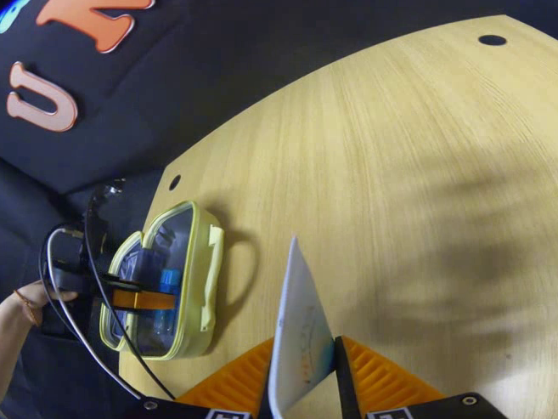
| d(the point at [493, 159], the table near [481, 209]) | 7.1 cm. |
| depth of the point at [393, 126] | 33.6 cm. |
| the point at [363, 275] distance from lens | 26.8 cm. |
